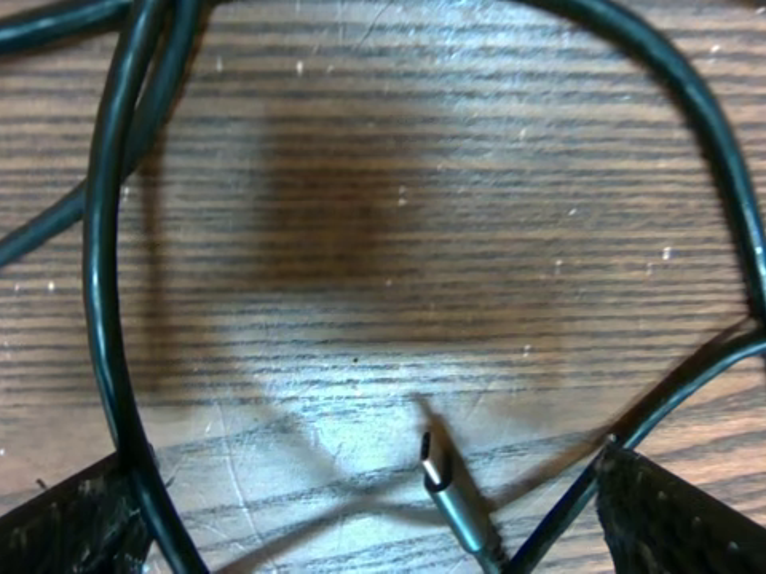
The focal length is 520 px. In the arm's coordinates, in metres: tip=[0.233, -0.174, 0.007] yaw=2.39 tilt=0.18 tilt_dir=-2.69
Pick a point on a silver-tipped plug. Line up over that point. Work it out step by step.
Silver-tipped plug: at (450, 488)
Where the gripper would land: (375, 417)
Error right in the picture ~ 0.016 m
Error up in the picture ~ -0.016 m
Picture right, in the arm's axes = (cos(yaw), sin(yaw)) = (cos(2.39), sin(2.39)) = (-0.731, 0.683)
Picture up, in the arm's axes = (-sin(yaw), cos(yaw)) = (-0.683, -0.731)
Move = error right * picture right + error up * picture up = 0.016 * (-0.731, 0.683) + (-0.016) * (-0.683, -0.731) = (-0.001, 0.023) m
Goal = tip + move = (0.233, -0.174) + (-0.001, 0.023) = (0.232, -0.151) m
Length of the move = sqrt((-0.001)**2 + 0.023**2) = 0.023 m
Already lined up (within 0.02 m)? 0.023 >= 0.02, so no
